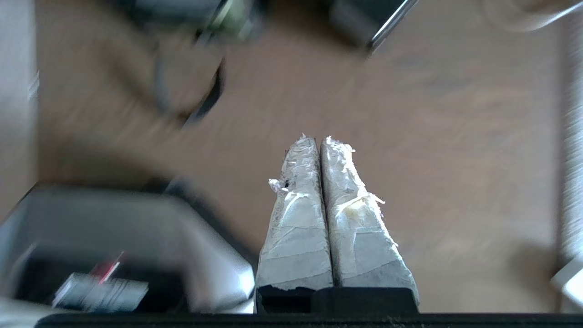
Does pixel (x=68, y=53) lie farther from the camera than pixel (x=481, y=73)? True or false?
True

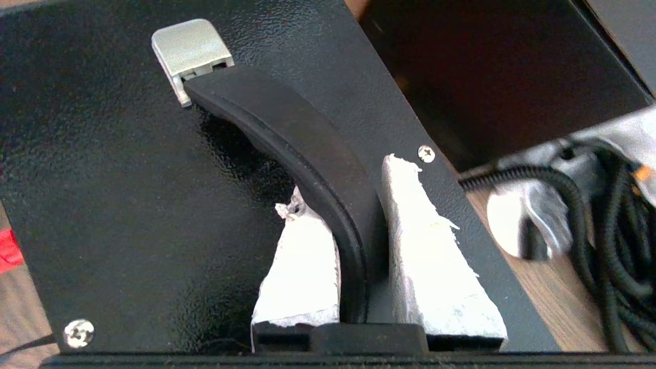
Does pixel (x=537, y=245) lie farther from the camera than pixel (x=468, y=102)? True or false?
True

